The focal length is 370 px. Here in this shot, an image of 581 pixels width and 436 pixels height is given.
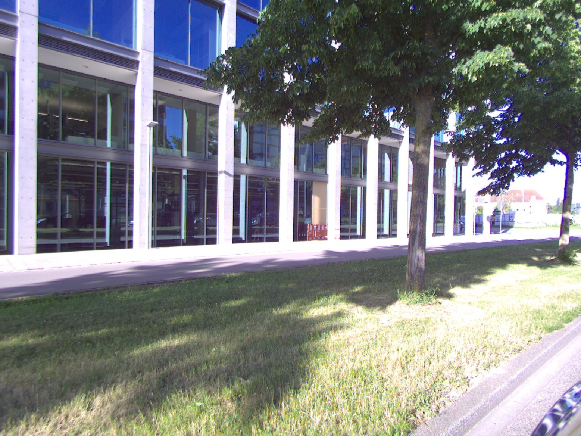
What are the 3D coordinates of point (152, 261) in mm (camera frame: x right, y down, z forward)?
(-4025, 1217, 10671)

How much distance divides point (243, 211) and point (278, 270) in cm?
1181

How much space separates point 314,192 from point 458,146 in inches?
391

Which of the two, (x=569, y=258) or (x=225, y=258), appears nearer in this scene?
(x=225, y=258)

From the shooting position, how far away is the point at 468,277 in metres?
9.01

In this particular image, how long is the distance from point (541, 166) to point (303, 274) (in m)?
12.6

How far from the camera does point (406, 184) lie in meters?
26.4

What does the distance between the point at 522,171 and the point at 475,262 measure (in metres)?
6.24

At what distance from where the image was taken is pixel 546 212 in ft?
188

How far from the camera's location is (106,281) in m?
7.63

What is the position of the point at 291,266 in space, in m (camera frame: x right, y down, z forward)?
(0.03, 1.35, 10.75)

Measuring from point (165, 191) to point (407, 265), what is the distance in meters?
62.2

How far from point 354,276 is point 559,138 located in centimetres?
1129

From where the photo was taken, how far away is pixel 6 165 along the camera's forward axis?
490 inches

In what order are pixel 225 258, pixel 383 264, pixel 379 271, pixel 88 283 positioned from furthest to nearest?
pixel 225 258 > pixel 383 264 > pixel 379 271 > pixel 88 283

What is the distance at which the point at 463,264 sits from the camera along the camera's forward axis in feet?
37.3

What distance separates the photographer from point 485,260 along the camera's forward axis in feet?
42.2

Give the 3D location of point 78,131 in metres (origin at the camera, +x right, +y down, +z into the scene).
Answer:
(-13.85, -5.44, 23.53)

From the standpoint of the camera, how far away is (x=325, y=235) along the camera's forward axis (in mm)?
23049

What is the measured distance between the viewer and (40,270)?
870 centimetres

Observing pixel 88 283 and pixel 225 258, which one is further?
pixel 225 258

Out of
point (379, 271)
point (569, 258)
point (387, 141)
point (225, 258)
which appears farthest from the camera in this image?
point (387, 141)

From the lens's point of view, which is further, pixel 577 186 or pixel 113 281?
pixel 577 186
